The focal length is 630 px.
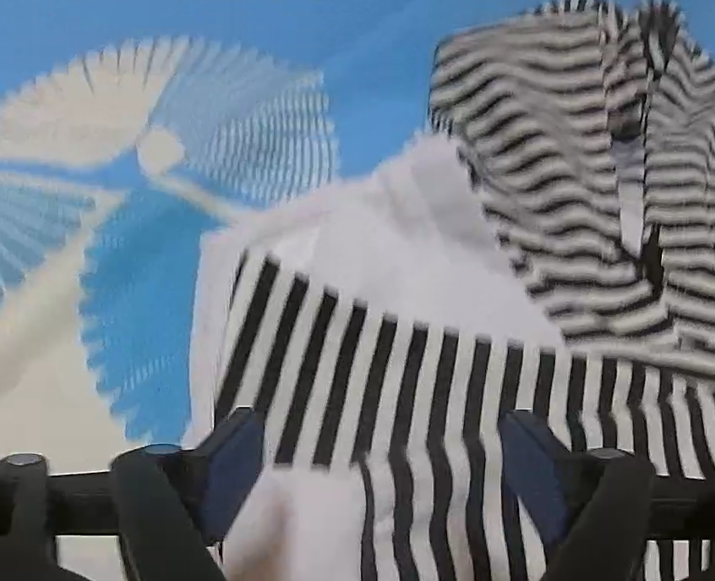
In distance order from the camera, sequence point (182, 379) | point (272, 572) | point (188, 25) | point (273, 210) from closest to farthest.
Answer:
point (272, 572) → point (182, 379) → point (273, 210) → point (188, 25)

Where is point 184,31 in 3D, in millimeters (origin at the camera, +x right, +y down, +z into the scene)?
(-137, -201, 448)

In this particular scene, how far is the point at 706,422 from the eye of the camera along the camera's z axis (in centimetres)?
27.6

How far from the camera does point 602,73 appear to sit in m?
0.373

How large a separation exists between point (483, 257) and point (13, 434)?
259 millimetres

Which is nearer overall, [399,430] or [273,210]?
[399,430]

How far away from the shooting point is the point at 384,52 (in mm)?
444

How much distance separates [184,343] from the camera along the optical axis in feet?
0.992

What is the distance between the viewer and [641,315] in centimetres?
31.0

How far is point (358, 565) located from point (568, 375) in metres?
0.135

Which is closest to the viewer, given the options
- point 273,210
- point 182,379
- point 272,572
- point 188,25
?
point 272,572

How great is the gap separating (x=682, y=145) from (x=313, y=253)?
9.96 inches

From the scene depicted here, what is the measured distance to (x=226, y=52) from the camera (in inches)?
17.11

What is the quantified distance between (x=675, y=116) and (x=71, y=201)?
0.398 metres

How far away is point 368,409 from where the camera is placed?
0.275 m

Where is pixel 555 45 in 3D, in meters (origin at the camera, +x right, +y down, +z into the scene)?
(0.132, -0.164, 0.382)

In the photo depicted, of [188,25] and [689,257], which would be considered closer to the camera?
[689,257]

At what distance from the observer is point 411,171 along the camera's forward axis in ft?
1.103

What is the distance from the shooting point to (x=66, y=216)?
0.341 m

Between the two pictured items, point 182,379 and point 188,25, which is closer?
point 182,379

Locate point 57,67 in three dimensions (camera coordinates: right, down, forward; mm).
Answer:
(-234, -169, 423)

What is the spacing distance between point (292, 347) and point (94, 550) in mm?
129

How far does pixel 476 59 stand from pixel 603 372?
0.222 metres
